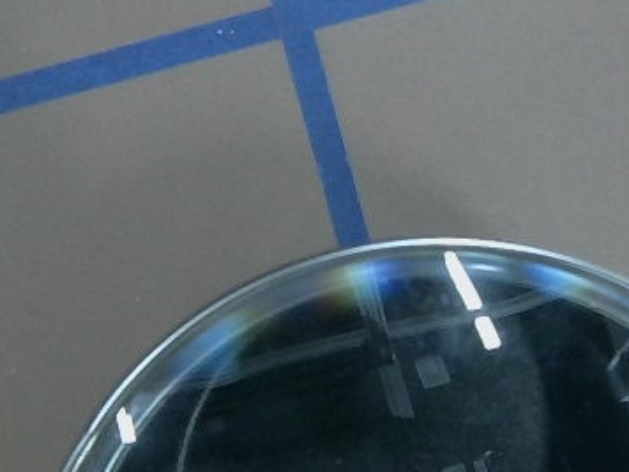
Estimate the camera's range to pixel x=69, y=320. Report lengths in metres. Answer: Looks like 0.264 metres.
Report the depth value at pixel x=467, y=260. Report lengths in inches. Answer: The depth is 8.6 inches.
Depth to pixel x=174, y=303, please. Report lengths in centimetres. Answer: That's 26.2 centimetres.
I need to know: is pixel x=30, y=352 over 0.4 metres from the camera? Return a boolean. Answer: False
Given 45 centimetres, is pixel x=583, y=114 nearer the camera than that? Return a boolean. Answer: True
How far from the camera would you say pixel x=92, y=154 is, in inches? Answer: 10.4 inches from the camera.
